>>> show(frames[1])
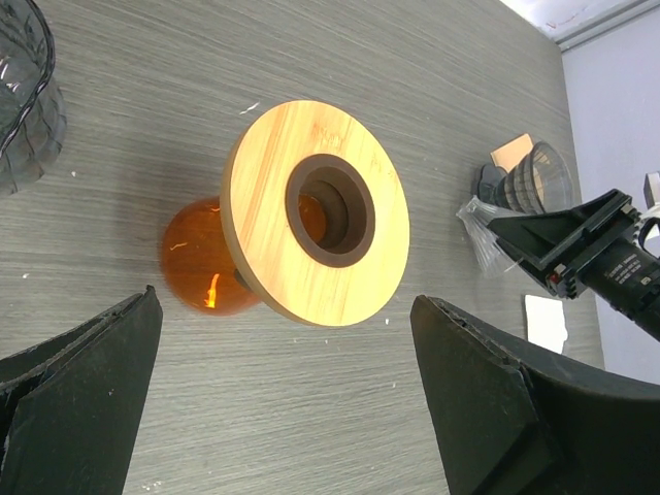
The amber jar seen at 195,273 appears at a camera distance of 0.285 m.
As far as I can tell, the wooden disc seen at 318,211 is 0.259 m from the camera.
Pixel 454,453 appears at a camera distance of 0.114 m.
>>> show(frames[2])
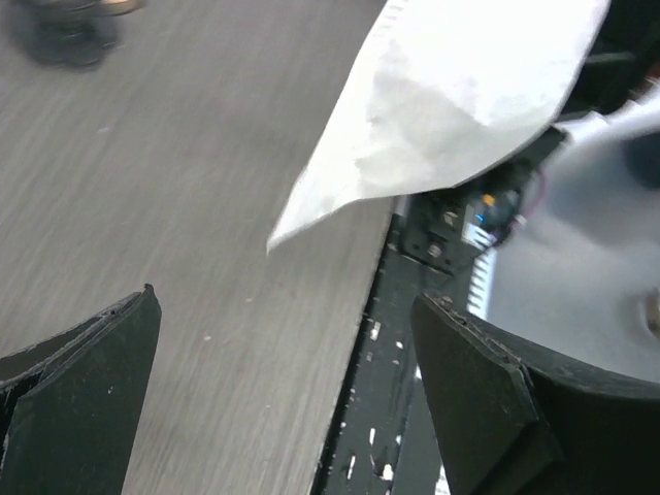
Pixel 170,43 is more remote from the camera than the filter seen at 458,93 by 0.326 m.
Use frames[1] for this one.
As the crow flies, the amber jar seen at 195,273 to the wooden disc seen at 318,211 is 0.093 m.
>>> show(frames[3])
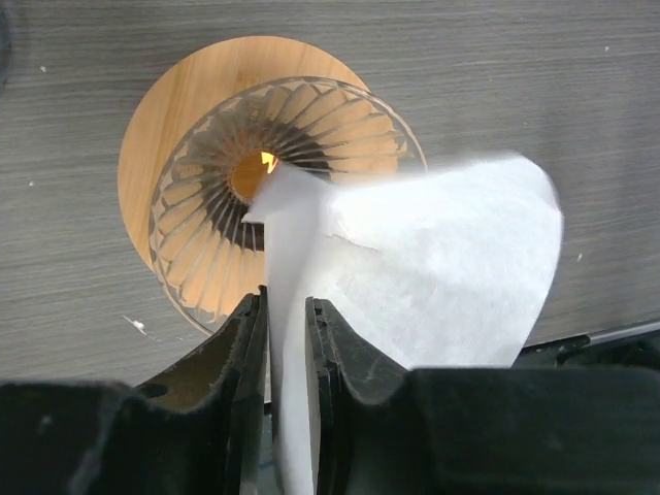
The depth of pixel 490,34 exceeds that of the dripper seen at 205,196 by 0.171 m.
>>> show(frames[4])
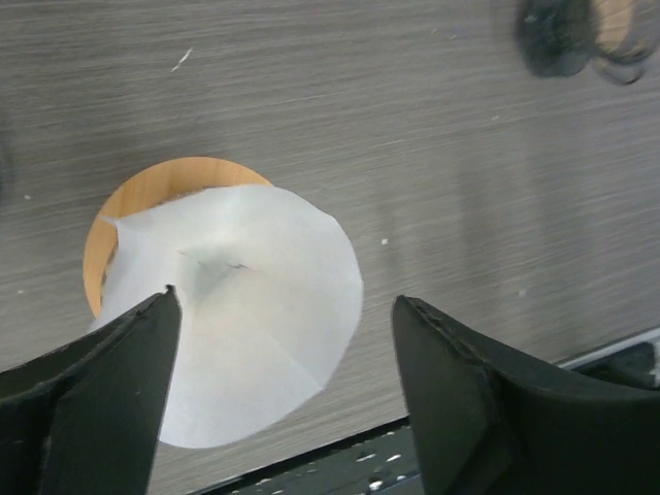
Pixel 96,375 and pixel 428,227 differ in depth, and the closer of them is pixel 96,375.
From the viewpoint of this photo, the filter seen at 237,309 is 0.216 m away.
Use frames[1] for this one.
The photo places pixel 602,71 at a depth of 0.846 m.
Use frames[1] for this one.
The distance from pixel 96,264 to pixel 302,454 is 0.222 m.
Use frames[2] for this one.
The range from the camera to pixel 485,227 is 0.531 m.
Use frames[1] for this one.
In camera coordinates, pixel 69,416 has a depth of 0.083 m.
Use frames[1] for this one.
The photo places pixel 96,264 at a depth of 0.284 m.
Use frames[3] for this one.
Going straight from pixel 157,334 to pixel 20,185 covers 0.146 m.
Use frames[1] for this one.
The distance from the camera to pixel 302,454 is 0.364 m.
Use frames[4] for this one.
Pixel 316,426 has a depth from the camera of 0.441 m.
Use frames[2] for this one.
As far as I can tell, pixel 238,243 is 0.412 m from the camera.
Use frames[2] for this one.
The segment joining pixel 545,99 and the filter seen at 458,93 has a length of 0.040 m.
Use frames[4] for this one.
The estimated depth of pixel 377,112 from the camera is 0.418 m.
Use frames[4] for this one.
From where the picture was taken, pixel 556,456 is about 0.062 m away.
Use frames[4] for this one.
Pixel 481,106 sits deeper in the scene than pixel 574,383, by 0.385 m.
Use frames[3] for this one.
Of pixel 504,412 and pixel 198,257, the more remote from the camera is pixel 198,257.
